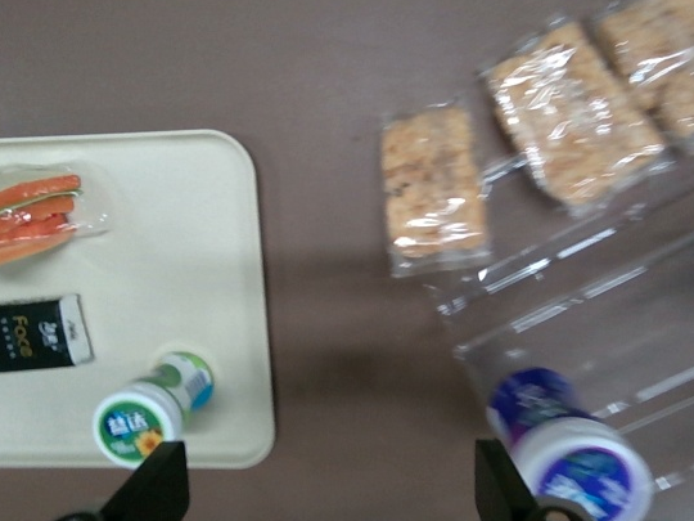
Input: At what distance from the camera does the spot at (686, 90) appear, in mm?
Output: Roughly 288 mm.
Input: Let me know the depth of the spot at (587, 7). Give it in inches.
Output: The depth is 13.0 in.
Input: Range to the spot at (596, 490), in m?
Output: 0.208 m or so.
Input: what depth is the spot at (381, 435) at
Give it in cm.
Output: Its depth is about 39.8 cm.
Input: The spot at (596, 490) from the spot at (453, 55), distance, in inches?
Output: Roughly 11.1 in in a straight line.
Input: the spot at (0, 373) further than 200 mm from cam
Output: Yes.
